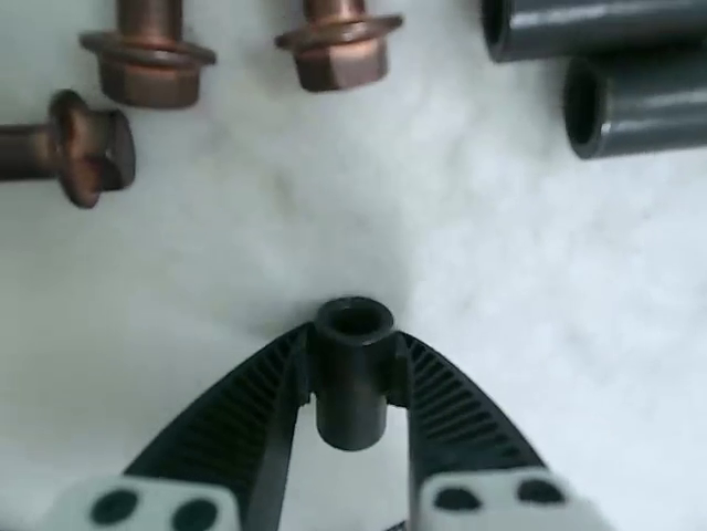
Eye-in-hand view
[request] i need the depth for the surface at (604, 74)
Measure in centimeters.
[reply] about 8 centimeters
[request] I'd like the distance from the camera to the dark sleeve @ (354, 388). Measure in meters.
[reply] about 0.11 meters
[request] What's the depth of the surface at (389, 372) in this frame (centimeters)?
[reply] about 12 centimeters
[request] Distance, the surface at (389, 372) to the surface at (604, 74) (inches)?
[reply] about 3 inches
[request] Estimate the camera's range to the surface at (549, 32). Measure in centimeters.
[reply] about 7 centimeters
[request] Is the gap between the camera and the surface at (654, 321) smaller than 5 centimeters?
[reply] no
